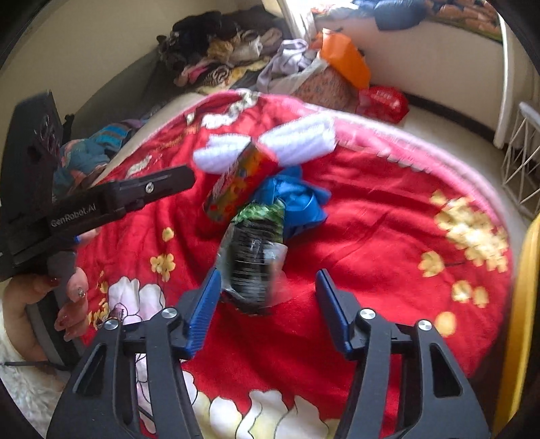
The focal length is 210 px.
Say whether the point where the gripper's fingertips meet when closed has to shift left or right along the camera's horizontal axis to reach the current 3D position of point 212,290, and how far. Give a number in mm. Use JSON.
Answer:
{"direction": "left", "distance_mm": 31}

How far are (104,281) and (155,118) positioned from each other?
131.5cm

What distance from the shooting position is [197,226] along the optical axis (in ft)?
0.63

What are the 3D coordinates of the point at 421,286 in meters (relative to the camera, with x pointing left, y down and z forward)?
(-0.098, 0.042, 0.102)

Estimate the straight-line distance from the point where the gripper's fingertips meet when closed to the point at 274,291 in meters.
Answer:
0.01

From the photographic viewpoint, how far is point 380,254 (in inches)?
5.07

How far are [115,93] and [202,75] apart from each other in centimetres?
92.2

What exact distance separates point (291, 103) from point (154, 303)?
0.33 meters

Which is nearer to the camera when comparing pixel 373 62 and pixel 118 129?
pixel 373 62

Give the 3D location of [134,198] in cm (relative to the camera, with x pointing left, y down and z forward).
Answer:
(7.4, -1.3, 9.7)

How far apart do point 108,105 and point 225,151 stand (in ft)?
6.61

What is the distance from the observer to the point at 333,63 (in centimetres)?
92.0

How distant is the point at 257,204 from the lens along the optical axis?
144 millimetres

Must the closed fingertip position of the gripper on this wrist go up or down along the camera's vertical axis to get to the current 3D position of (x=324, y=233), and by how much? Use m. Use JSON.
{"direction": "up", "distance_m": 0.028}

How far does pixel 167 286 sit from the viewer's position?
171mm

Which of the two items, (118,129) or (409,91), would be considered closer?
(409,91)

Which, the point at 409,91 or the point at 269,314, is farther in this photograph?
the point at 409,91

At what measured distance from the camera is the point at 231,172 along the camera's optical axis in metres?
0.16

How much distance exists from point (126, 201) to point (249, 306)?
9.3cm

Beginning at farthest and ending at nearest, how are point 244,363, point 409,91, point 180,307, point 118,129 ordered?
point 118,129
point 409,91
point 244,363
point 180,307

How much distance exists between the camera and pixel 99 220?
0.243 feet

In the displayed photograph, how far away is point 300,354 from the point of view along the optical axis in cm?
10.0

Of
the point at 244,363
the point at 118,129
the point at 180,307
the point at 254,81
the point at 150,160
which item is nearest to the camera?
the point at 180,307

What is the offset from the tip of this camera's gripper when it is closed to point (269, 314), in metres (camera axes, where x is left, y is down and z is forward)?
(0.001, 0.019, -0.013)

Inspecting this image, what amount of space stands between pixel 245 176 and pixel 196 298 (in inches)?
3.91

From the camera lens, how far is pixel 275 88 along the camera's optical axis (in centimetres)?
112.1

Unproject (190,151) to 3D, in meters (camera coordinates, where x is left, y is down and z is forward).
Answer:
(0.132, -0.118, 0.319)
